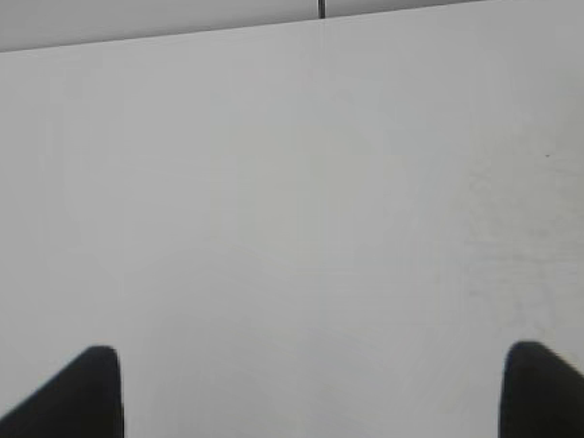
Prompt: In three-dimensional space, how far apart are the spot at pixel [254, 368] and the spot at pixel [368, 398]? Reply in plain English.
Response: About 7.8 cm, straight-line.

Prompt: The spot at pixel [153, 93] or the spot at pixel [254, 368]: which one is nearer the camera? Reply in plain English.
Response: The spot at pixel [254, 368] is closest.

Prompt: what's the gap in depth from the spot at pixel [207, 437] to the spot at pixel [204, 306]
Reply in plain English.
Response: It's 6.9 cm farther away.

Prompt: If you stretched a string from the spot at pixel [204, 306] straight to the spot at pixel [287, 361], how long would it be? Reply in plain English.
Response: ~7.8 cm

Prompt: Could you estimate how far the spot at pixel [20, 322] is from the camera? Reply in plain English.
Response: The depth is 48.5 cm.

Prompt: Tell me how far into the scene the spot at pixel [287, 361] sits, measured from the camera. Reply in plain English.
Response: It's 44.6 cm away.

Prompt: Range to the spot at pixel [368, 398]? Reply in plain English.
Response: Roughly 42.3 cm from the viewpoint.

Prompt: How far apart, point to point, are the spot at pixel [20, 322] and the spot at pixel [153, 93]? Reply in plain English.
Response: Straight line: 28.1 cm.

